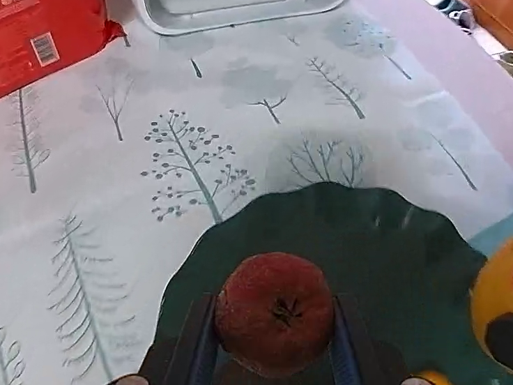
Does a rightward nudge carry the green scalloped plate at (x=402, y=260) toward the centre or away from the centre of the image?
away from the centre
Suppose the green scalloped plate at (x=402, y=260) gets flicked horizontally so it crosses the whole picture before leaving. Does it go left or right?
left
